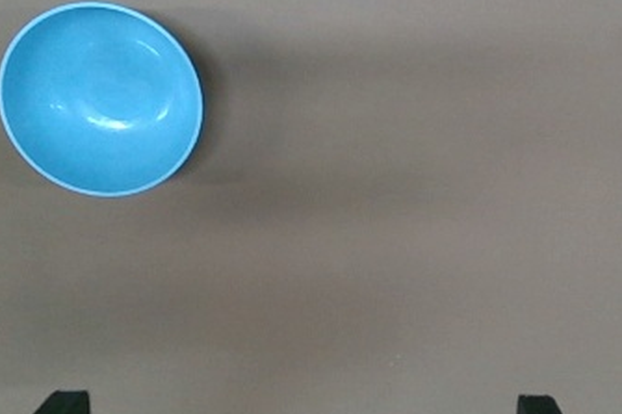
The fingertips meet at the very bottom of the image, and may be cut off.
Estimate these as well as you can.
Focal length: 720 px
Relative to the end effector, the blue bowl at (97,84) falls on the left.
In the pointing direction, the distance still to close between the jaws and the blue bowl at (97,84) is 37 centimeters.
